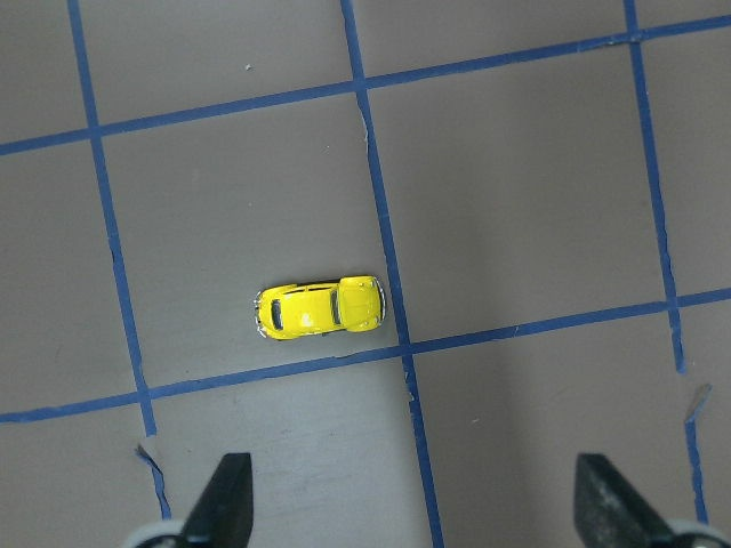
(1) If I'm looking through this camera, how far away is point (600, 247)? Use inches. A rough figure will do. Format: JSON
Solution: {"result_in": 18}
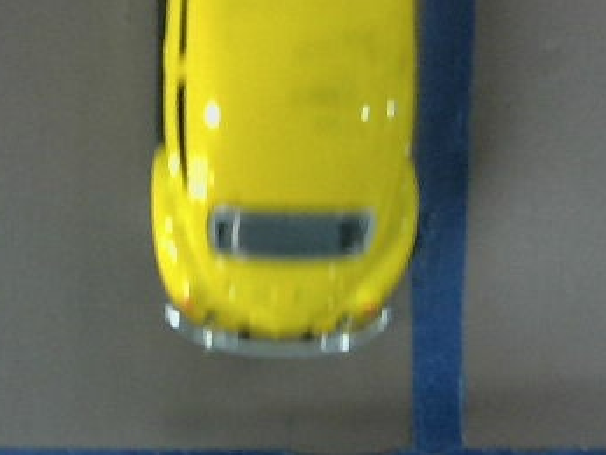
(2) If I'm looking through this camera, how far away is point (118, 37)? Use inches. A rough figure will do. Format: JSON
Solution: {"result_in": 6}
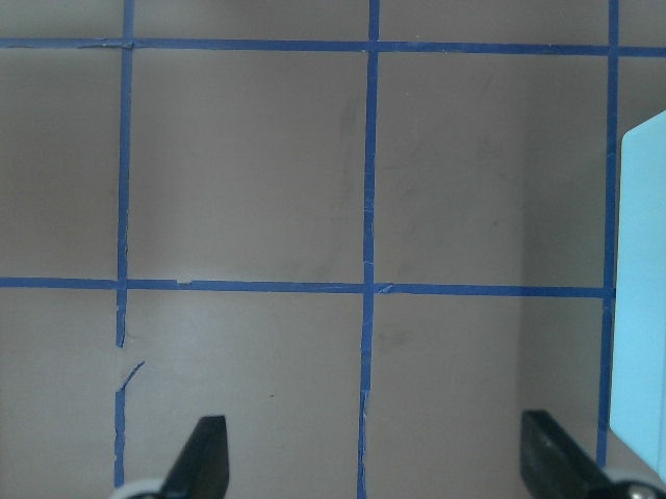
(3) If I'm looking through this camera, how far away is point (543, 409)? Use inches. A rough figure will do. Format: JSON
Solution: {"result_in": 19}
